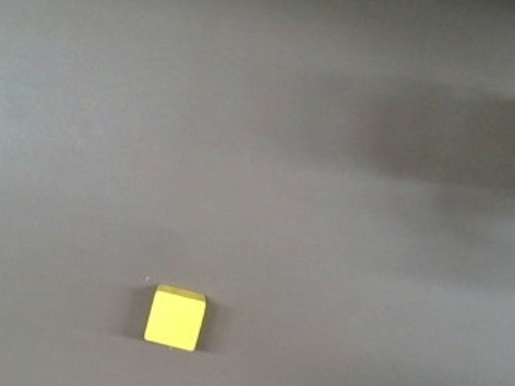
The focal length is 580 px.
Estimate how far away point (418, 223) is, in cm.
59.3
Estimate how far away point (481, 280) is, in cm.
59.6
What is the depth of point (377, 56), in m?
0.58
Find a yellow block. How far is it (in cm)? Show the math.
Location: (177, 310)
Opposite edges: (150, 311), (199, 323)
Apparent span = √((199 - 150)² + (323 - 311)²) = 50 px
True span ≈ 4.8 cm
Distance from the camera = focal length · true span / apparent span = 580 · 4.8 / 50 = 55.7 cm
